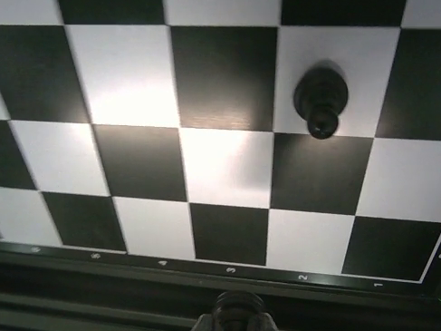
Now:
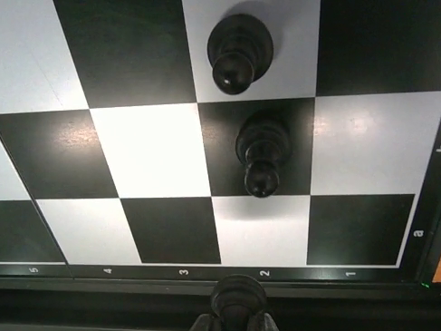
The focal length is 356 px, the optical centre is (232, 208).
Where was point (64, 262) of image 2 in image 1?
[125, 252]
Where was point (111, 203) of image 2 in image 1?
[180, 206]
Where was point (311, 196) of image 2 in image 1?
[356, 216]
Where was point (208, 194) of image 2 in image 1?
[267, 206]
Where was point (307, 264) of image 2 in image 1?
[341, 273]
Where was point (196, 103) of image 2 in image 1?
[272, 132]
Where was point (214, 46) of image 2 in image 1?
[300, 94]
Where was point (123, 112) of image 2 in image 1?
[208, 134]
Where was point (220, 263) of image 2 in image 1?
[265, 265]
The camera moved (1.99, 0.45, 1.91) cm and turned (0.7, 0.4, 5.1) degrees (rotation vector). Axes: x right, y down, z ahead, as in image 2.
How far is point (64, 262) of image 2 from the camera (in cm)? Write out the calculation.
In image 1: (125, 252)
Lens distortion: small
With the camera's turn undone = (125, 252) rotated by (-0.7, -0.4, -5.1) degrees = (127, 266)
Parallax in x = 127 - 64 = 63 px
Pixels from centre = 127 - 232 = -105 px
Depth = (focal length * move right - pixels from centre * move ahead) / parallax = (356 * 1.99 - (-105) * 1.91) / 63 = (708.44 - (-200.55)) / 63 = 908.99 / 63 = 14.4 cm
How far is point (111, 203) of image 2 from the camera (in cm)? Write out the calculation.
In image 1: (180, 206)
Lens distortion: small
With the camera's turn undone = (180, 206) rotated by (-0.7, -0.4, -5.1) degrees = (178, 215)
Parallax in x = 178 - 111 = 67 px
Pixels from centre = 178 - 232 = -54 px
Depth = (focal length * move right - pixels from centre * move ahead) / parallax = (356 * 1.99 - (-54) * 1.91) / 67 = (708.44 - (-103.14)) / 67 = 811.58 / 67 = 12.1 cm
